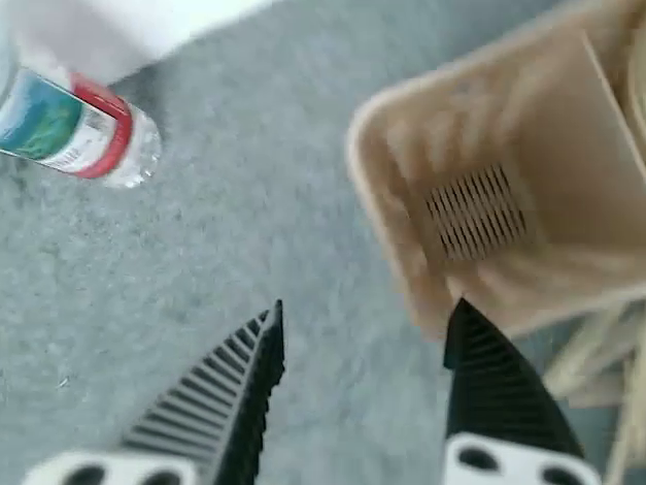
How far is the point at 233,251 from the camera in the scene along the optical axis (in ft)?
1.033

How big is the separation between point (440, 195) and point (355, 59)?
0.327ft

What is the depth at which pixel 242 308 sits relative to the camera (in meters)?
0.313

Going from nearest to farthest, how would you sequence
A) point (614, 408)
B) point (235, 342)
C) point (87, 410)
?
point (235, 342) → point (614, 408) → point (87, 410)

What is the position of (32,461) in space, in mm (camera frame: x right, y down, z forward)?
(-233, 176, 370)

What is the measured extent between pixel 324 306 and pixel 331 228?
5.0 centimetres

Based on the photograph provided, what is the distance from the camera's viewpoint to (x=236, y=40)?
1.045ft

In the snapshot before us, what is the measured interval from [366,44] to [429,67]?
0.135 feet

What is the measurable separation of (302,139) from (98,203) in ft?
0.569

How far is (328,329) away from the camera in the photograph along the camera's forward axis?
29.3 centimetres

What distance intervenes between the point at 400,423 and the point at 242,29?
0.274 m

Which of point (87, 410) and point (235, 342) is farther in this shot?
point (87, 410)

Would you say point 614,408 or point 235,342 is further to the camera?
point 614,408

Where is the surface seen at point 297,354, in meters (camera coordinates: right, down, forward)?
(-0.017, 0.072, 0.300)

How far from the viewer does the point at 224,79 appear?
32.1 cm

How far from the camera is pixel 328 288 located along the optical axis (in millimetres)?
293

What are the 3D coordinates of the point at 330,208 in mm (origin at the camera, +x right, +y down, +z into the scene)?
(5, -21, 294)

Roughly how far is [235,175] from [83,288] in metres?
0.156

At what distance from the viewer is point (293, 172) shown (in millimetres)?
302

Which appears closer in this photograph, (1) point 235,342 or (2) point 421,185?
(1) point 235,342

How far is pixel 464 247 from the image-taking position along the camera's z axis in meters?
0.282

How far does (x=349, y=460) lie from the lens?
29.4 cm

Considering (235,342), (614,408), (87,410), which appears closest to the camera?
(235,342)
